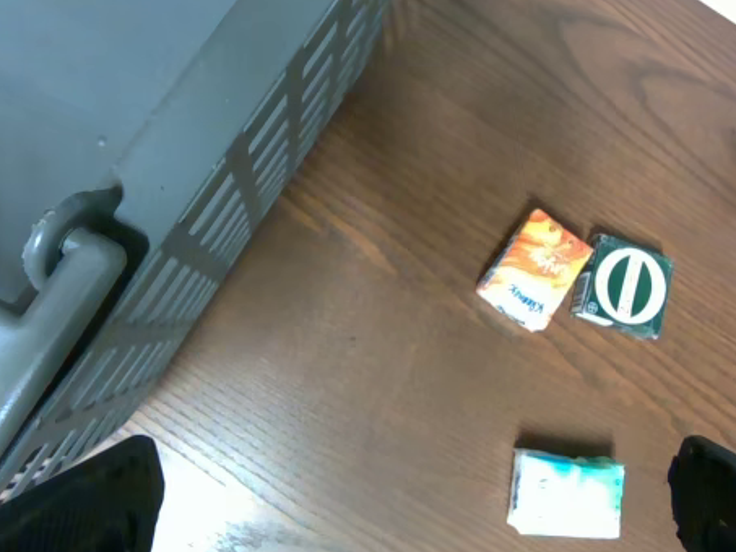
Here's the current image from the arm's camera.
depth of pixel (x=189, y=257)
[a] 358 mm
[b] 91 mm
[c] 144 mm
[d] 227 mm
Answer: d
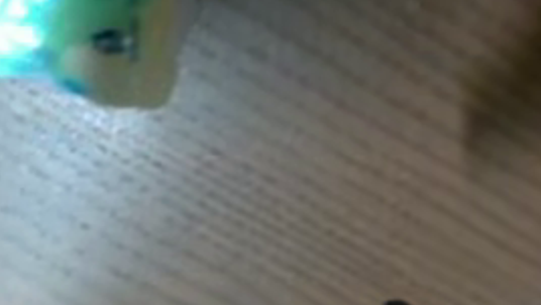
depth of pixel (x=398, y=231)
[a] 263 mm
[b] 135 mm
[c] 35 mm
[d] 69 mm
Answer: b
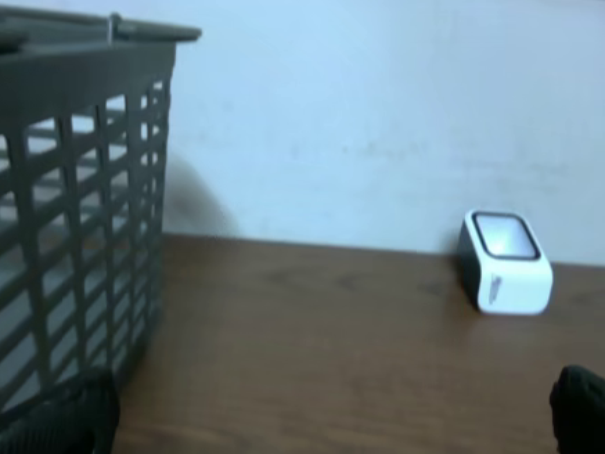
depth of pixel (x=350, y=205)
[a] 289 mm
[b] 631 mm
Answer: b
